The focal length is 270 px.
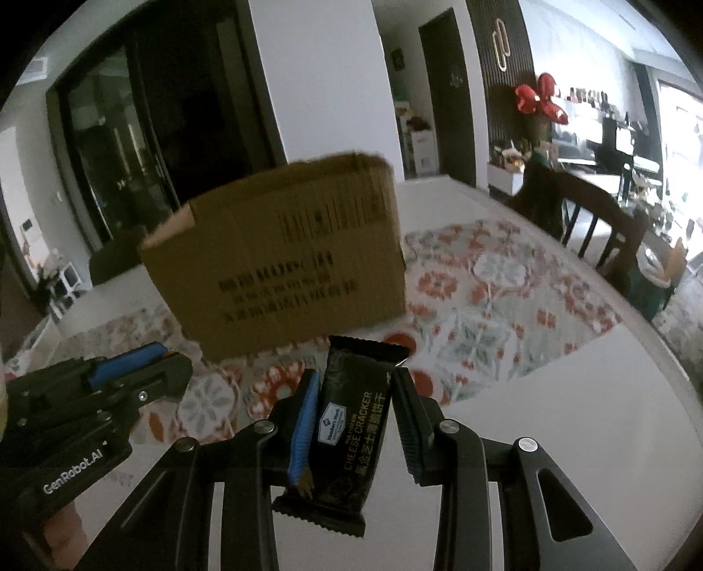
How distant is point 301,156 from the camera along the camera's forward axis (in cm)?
120.4

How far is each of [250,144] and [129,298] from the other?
1.165 meters

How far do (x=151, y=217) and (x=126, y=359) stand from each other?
177.1 centimetres

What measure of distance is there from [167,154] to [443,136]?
2.926m

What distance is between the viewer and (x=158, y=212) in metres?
1.297

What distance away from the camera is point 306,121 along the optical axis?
1096 millimetres

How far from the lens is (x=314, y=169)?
294mm

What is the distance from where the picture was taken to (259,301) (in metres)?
0.229

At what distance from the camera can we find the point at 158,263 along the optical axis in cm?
18.5

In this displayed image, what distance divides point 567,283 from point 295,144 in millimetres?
1302

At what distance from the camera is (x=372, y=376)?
110mm

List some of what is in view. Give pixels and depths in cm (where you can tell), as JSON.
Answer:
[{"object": "white table", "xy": [593, 395]}, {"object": "black cheese cracker packet", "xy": [351, 425], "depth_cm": 9.7}]

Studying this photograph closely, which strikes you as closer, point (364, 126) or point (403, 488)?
point (403, 488)

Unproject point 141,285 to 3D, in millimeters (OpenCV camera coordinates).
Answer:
(-524, -42, 508)

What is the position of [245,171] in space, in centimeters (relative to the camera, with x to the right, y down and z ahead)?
(-63.9, -75.4, 134.0)

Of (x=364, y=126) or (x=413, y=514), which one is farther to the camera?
(x=364, y=126)

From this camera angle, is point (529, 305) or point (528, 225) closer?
point (529, 305)

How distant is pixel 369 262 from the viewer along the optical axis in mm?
224
